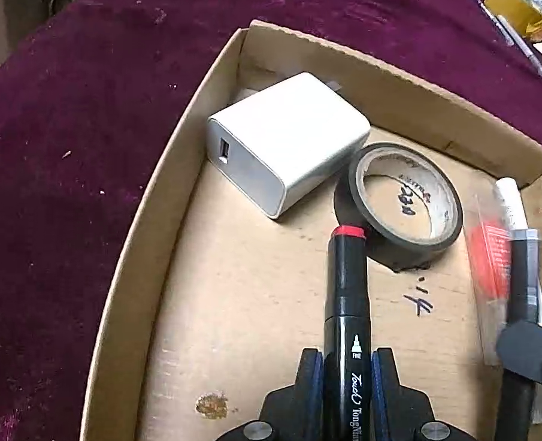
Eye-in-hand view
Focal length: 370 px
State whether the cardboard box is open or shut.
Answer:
The cardboard box is open, with its contents in view.
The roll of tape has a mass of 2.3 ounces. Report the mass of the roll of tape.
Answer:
2.3 ounces
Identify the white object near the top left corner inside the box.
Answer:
It is a white charger with a USB port.
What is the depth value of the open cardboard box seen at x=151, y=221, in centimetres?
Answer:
The estimated depth of the open cardboard box seen at x=151, y=221 from the camera is 11.0 cm.
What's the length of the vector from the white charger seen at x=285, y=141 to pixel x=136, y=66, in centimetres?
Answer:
The actual distance between the white charger seen at x=285, y=141 and pixel x=136, y=66 is close to 10.2 cm.
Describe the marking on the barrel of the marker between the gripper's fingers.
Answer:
It has white printed lettering and a small white symbol on a black barrel.
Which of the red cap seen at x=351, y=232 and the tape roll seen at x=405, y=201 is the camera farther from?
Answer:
Of the red cap seen at x=351, y=232 and the tape roll seen at x=405, y=201, the more distant from the viewpoint is the tape roll.
